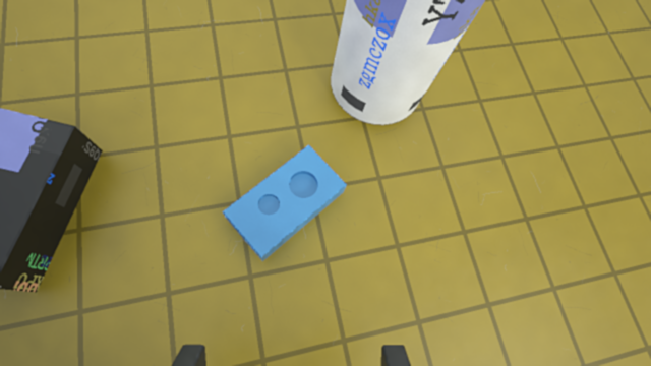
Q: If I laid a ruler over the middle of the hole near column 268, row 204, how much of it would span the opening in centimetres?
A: Approximately 1.3 cm
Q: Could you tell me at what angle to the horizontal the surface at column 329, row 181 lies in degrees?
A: Approximately 0 deg
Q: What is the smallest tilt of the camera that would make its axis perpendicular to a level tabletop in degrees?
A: Approximately 20 deg
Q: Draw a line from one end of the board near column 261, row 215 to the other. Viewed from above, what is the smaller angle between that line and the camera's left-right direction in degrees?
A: Approximately 42 deg
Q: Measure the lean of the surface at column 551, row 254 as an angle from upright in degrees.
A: Approximately 90 deg
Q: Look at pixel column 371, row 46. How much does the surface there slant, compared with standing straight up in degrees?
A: Approximately 0 deg
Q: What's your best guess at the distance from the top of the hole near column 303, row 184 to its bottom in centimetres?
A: Approximately 0.5 cm
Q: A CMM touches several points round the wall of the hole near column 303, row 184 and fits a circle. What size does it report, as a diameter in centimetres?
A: Approximately 1.8 cm
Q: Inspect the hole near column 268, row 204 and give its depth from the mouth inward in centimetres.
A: Approximately 0.4 cm
